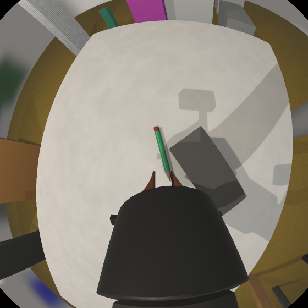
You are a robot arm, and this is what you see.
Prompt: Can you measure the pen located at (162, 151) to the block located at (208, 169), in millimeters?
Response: It comes to 88 mm.

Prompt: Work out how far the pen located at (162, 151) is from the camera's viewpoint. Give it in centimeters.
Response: Somewhere near 21.4 cm.

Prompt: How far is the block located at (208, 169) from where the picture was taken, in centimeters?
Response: Around 14.8 cm.

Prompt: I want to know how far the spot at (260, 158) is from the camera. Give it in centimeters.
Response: The camera is 18.2 cm from the spot at (260, 158).

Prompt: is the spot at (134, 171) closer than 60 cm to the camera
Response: Yes.

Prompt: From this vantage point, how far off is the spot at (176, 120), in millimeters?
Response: Estimated at 223 mm.

